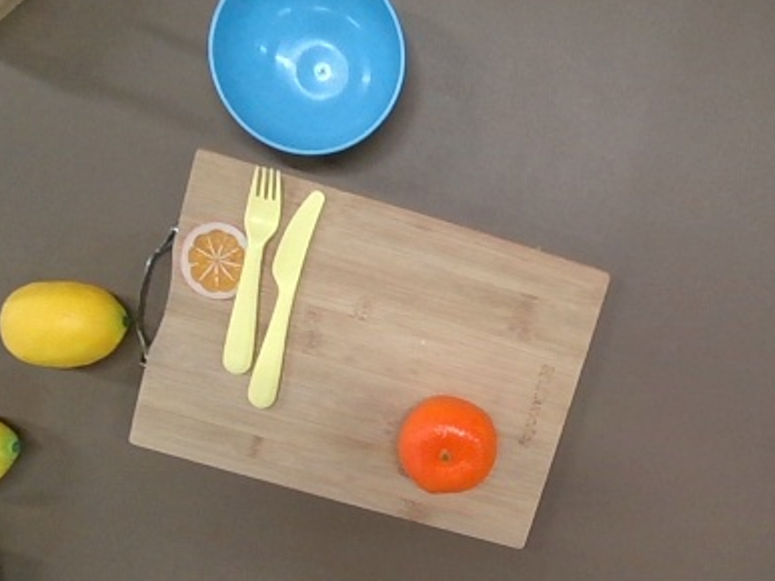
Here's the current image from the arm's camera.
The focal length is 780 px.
What's the depth of the orange at column 445, row 435 in this frame in cm? Answer in a sentence. The camera's distance to the orange at column 445, row 435 comes out to 56.7 cm.
I'm curious how wide the orange at column 445, row 435 is. In cm, please. Answer in a sentence. Edge to edge, the orange at column 445, row 435 spans 7.3 cm.
